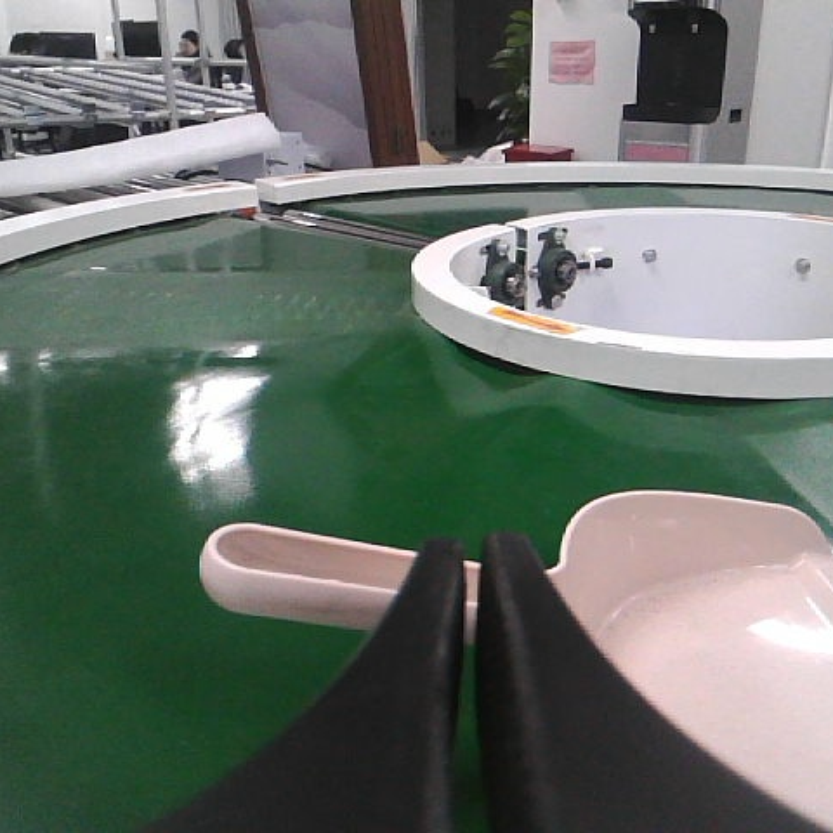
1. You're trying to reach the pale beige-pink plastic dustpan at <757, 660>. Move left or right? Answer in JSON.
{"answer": "right"}
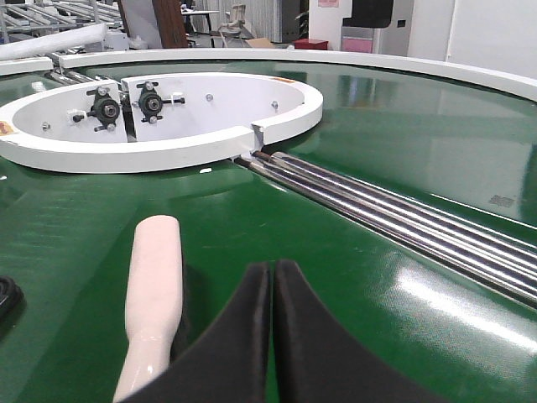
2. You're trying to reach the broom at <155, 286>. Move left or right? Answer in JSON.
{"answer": "left"}
